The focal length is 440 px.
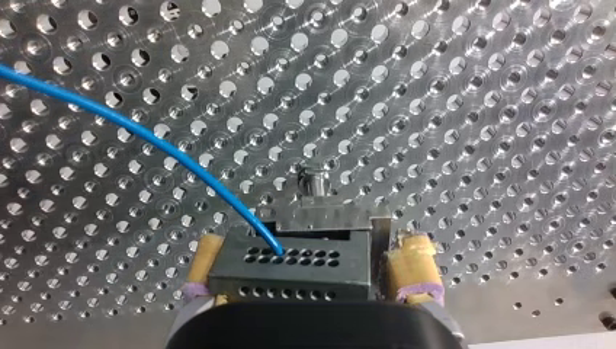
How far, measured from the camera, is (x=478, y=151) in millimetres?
253

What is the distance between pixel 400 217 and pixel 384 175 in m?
0.033

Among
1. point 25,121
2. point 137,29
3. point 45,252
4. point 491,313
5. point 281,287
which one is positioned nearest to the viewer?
point 281,287

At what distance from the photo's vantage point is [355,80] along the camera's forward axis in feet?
0.753

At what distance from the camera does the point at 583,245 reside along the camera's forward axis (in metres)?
0.291

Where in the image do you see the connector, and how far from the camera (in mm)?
(291, 265), 111 mm

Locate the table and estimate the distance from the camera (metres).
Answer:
(452, 87), 0.233 metres

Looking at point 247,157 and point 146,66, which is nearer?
point 146,66

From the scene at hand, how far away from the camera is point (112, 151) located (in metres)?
0.247

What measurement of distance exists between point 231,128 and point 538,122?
0.171 m

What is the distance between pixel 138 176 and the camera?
0.834 ft

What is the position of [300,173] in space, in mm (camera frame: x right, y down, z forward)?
(-6, -8, 255)

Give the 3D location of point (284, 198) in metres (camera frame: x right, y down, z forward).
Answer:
(-0.016, 0.007, 0.265)

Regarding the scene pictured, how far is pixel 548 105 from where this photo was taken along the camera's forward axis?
24.0cm

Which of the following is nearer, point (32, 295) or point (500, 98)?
point (500, 98)

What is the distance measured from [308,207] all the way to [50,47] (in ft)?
0.561

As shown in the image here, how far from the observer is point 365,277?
0.107 meters

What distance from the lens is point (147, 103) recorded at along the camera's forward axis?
0.233 m

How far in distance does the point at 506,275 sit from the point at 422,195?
0.307ft
